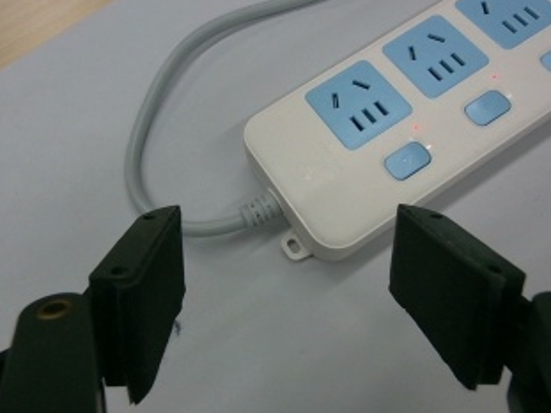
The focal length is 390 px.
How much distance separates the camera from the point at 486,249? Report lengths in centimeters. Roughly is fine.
8 centimeters
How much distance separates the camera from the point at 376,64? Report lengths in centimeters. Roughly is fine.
17 centimeters
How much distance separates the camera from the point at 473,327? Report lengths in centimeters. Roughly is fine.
8 centimeters
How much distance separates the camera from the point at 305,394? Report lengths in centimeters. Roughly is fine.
16 centimeters
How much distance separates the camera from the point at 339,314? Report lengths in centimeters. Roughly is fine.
17 centimeters
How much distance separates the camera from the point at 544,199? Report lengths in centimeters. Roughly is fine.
18 centimeters
